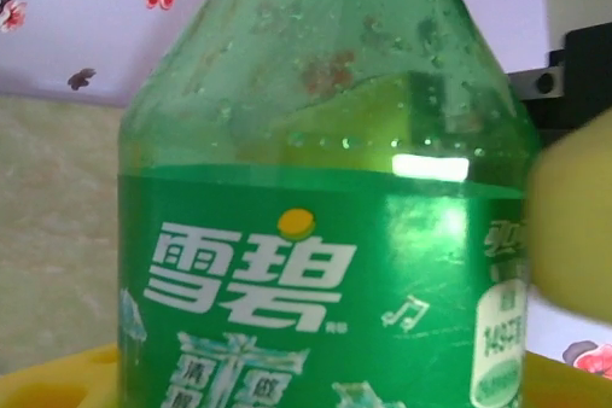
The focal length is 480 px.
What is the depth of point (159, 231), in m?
0.054
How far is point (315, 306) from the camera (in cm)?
4.9
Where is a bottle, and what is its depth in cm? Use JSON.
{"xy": [328, 144], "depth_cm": 4.8}
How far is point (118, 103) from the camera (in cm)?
73.7
